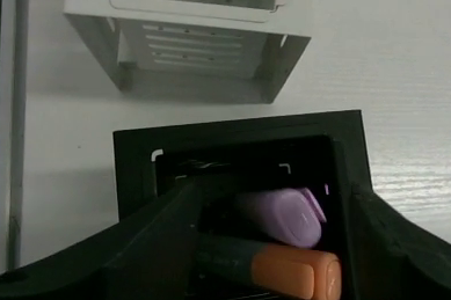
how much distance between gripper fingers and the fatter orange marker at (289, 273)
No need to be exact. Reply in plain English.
About 6 centimetres from the fatter orange marker at (289, 273).
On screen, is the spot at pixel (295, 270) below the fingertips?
Yes.
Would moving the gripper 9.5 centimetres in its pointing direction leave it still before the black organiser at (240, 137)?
No
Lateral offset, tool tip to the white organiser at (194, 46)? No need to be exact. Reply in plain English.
4 centimetres to the left, approximately.
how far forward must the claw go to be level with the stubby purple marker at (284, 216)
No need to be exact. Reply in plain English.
The stubby purple marker at (284, 216) is 2 centimetres ahead.
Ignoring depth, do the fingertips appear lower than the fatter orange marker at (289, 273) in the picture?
No.
